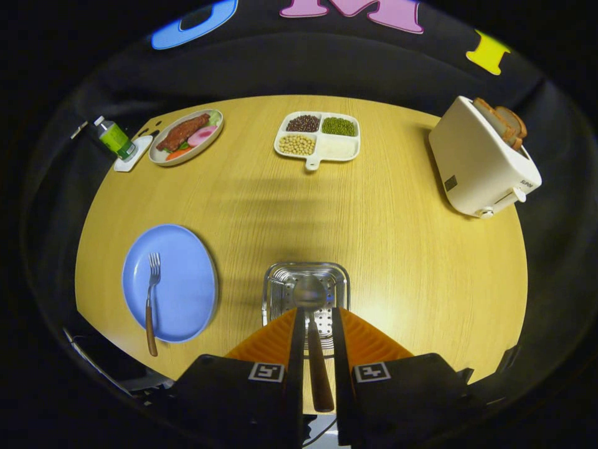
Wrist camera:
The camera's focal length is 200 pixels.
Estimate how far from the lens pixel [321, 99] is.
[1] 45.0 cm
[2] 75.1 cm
1
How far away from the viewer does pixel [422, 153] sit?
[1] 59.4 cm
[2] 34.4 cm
2
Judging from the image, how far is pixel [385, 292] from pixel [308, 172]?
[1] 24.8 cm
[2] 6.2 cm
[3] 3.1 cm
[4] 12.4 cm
1
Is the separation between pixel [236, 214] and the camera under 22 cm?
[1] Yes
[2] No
2
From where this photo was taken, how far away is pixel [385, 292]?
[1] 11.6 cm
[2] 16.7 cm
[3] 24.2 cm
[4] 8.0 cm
3
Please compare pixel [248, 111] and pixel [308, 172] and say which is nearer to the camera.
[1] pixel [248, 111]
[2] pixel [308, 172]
2
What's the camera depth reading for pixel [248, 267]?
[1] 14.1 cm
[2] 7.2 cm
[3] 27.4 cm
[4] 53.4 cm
3
